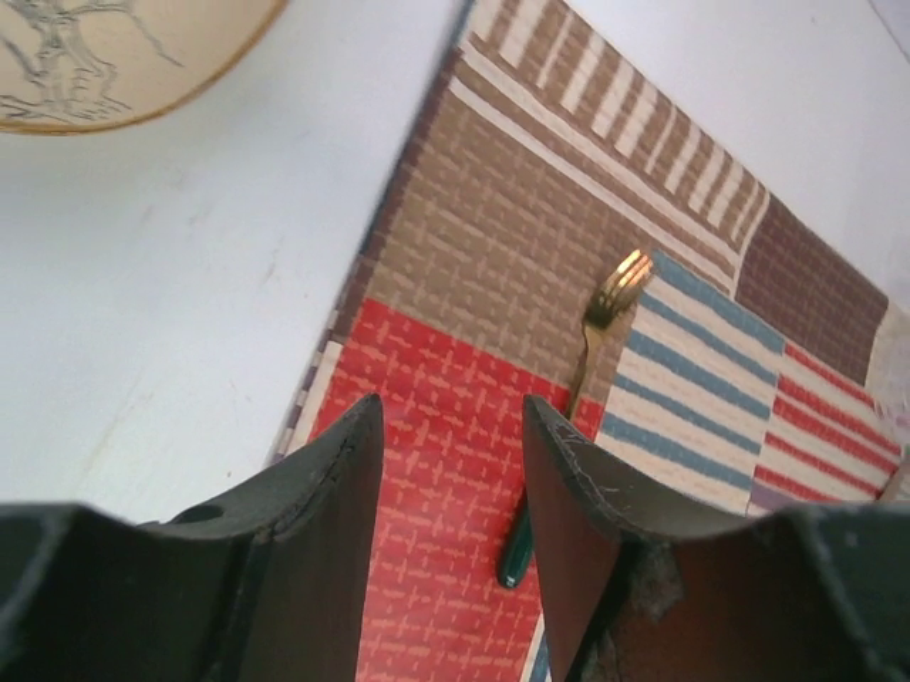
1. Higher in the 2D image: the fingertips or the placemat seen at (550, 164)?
the placemat seen at (550, 164)
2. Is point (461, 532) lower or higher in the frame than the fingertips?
lower
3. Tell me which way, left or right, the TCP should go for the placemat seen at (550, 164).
right
